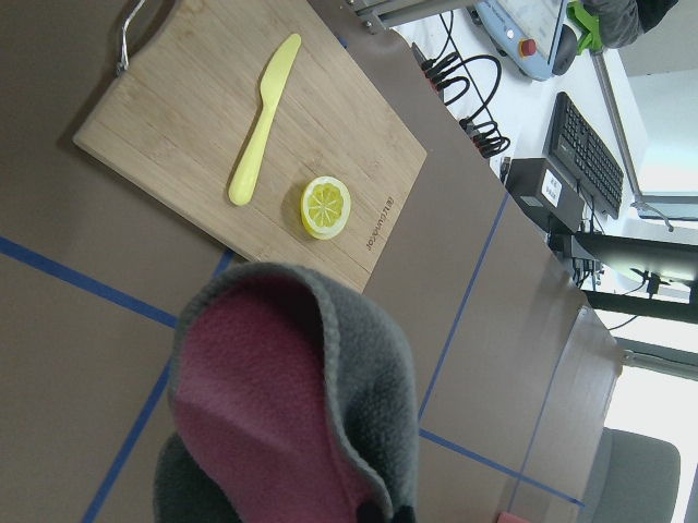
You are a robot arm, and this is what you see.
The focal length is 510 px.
- Does the surface at (58,491) lie farther from the camera than the surface at (540,290)?
= no
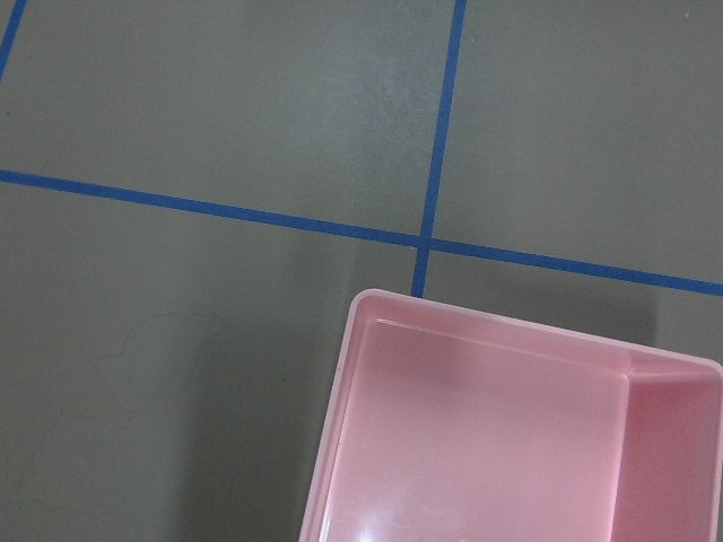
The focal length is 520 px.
- Does the surface at (41,361) lie farther from the camera than the surface at (578,339)?
= yes
